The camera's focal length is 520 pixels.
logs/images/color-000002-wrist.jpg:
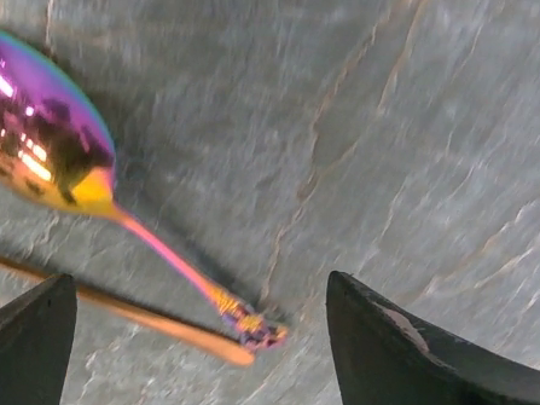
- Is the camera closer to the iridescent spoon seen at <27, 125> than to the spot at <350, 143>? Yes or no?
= yes
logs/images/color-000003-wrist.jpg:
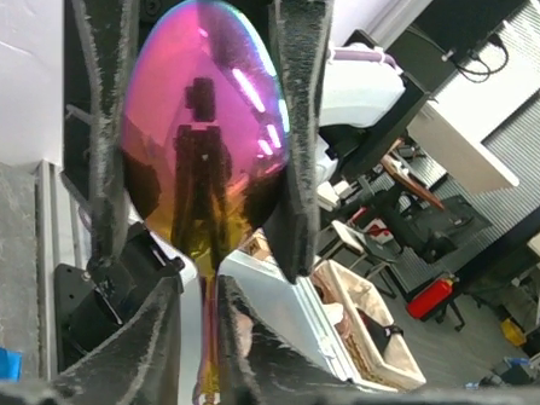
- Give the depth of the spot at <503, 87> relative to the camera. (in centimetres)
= 461.4
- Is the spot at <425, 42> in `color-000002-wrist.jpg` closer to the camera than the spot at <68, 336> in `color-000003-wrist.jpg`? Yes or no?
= yes
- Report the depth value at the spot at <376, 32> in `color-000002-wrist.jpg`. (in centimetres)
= 14.2
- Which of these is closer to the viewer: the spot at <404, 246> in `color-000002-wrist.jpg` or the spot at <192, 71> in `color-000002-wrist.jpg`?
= spot at <192, 71> in `color-000002-wrist.jpg`
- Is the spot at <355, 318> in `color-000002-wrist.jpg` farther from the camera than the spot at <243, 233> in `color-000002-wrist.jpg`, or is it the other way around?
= spot at <243, 233> in `color-000002-wrist.jpg`
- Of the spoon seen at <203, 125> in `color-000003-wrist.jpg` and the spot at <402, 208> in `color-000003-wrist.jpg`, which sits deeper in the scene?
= spot at <402, 208> in `color-000003-wrist.jpg`
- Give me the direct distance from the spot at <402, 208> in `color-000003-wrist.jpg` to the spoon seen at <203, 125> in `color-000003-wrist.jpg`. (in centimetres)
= 415.7
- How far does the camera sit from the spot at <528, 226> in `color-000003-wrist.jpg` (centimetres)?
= 416.8
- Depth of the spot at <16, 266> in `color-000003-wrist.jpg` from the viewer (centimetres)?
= 53.9
